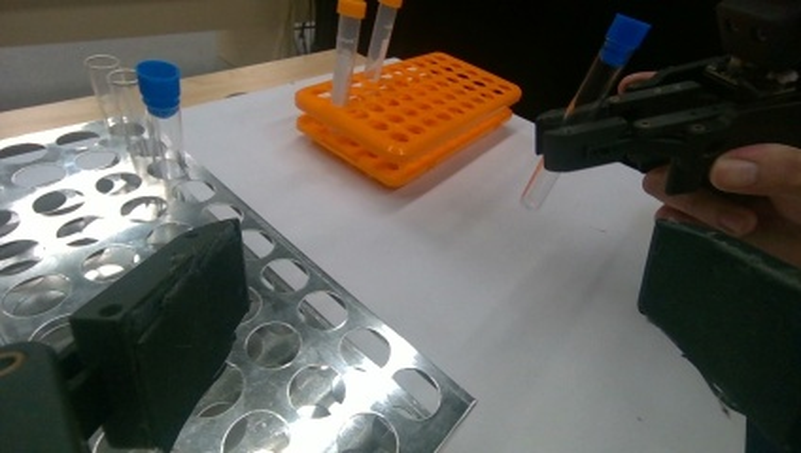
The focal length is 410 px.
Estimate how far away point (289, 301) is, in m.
0.162
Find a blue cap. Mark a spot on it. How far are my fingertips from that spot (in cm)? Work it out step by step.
Where the fingertips would meet: pixel (436, 233), depth ~ 11.2 cm
Blue cap: pixel (626, 33), depth ~ 18.7 cm
Forward = object depth - fingertip depth = 18.7 - 11.2 = 7.5 cm
Right of the fingertips ~ 9.4 cm
Down from the fingertips ~ -9.1 cm
Straight-line distance = sqrt(forward**2 + right**2 + down**2) = sqrt(7.5**2 + 9.4**2 + (-9.1)**2) = 15.1 cm
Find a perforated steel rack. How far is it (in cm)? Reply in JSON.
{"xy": [325, 385], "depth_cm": 13.8}
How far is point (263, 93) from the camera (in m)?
0.450
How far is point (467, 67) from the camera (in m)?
0.494
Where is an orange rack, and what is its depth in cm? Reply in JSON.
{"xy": [412, 117], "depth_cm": 36.1}
